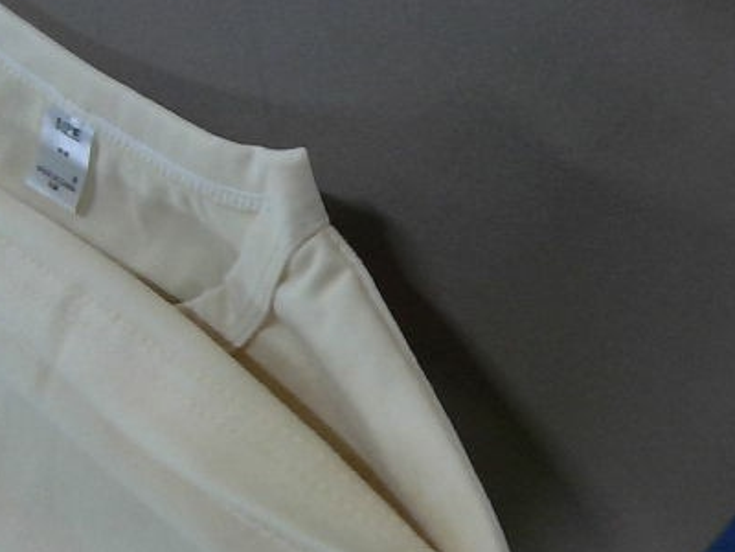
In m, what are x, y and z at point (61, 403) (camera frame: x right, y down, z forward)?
(-0.085, 0.036, 0.244)

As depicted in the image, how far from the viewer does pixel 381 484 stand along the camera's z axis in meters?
0.204

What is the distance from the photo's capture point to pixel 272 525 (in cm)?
20.6

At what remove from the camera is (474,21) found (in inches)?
8.17

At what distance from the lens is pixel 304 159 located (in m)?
0.212

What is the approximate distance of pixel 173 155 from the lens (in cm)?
23.5

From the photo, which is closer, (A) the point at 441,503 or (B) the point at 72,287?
(A) the point at 441,503

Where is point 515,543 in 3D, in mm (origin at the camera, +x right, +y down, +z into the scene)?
(40, 72, 227)

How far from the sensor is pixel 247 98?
0.766 ft

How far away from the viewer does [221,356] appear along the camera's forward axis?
0.222 m

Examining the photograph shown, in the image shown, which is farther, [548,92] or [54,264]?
[54,264]

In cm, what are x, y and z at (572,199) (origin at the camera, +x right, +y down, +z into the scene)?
(5.0, -1.9, 20.5)

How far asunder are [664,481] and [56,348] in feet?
0.546

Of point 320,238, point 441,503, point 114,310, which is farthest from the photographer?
point 114,310

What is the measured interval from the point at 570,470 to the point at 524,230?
63 mm

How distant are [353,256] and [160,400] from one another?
6.4 cm

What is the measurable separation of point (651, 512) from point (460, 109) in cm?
11.2

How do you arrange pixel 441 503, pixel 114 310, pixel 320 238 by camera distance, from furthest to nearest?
pixel 114 310, pixel 320 238, pixel 441 503

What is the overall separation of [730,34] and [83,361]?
0.184 metres

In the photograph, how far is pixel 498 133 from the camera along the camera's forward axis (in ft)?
0.686

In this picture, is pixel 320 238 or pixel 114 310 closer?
pixel 320 238

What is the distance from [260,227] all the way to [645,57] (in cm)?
10.4

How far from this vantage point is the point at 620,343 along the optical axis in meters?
0.208
